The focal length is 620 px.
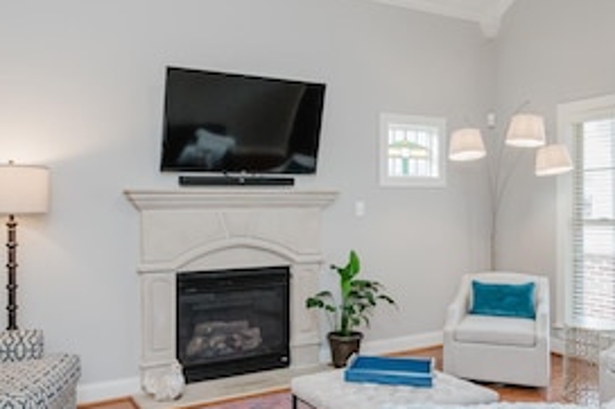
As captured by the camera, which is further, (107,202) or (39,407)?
(107,202)

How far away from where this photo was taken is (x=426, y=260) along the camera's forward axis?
5504 mm

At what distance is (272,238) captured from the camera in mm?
4679

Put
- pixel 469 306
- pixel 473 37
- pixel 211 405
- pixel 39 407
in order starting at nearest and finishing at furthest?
1. pixel 39 407
2. pixel 211 405
3. pixel 469 306
4. pixel 473 37

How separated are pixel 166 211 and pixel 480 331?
2327mm

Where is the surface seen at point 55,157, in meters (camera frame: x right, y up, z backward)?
(-1.59, 0.29, -4.03)

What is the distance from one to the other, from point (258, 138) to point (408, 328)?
7.13 ft

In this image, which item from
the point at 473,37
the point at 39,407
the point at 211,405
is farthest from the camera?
the point at 473,37

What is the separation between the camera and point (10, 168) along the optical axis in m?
3.54

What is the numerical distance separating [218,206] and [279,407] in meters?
1.47

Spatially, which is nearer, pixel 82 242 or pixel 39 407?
pixel 39 407

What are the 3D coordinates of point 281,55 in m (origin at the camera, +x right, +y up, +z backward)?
(-0.19, 1.15, -4.83)

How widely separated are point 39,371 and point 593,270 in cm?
416

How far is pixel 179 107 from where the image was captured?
14.0ft

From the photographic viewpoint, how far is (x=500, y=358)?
419 centimetres

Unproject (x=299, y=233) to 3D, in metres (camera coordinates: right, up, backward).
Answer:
(-0.05, -0.24, -4.81)

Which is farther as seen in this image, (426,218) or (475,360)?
(426,218)

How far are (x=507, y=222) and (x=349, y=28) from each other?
2297 millimetres

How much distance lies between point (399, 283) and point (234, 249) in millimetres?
1601

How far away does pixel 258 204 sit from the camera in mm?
4641

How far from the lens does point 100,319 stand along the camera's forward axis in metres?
4.13

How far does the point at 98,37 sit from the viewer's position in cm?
417

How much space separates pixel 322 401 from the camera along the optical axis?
2.74m
